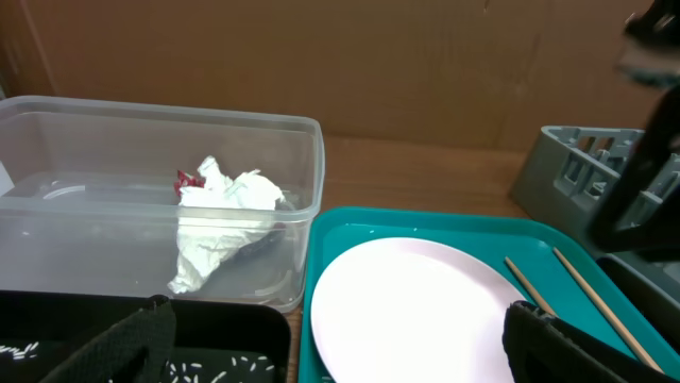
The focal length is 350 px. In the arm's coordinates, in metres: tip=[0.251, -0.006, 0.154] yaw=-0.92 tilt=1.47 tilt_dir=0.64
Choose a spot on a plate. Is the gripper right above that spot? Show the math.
Plate: pixel (411, 301)
Going straight down, the gripper lands: below the image
Gap right in the image ≈ 0.082 m
Gap up in the image ≈ 0.145 m
Image right, in the arm's axes = (cos(yaw), sin(yaw)) = (cos(-0.92), sin(-0.92)) = (0.606, -0.796)
Image up, in the arm's axes = (-sin(yaw), cos(yaw)) = (0.796, 0.606)
Move = gap right · image right + gap up · image up = 0.082 · (0.606, -0.796) + 0.145 · (0.796, 0.606) = (0.165, 0.023) m
Target = tip + move = (0.251, -0.006) + (0.165, 0.023) = (0.416, 0.017) m
Length of the move = √(0.165² + 0.023²) = 0.167 m
Lined up (within 0.02 m)? 0.167 ≥ 0.02, so no
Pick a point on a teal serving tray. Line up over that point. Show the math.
Teal serving tray: pixel (494, 238)
Going straight down, the gripper lands: below the image
Gap right in the image ≈ 0.200 m
Gap up in the image ≈ 0.251 m
Image right, in the arm's axes = (cos(yaw), sin(yaw)) = (cos(-0.92), sin(-0.92)) = (0.606, -0.796)
Image up, in the arm's axes = (-sin(yaw), cos(yaw)) = (0.796, 0.606)
Move = gap right · image right + gap up · image up = 0.200 · (0.606, -0.796) + 0.251 · (0.796, 0.606) = (0.321, -0.007) m
Target = tip + move = (0.251, -0.006) + (0.321, -0.007) = (0.572, -0.013) m
Length of the move = √(0.321² + (-0.007)²) = 0.321 m
Lined up before the move (within 0.02 m)? 0.321 ≥ 0.02, so no
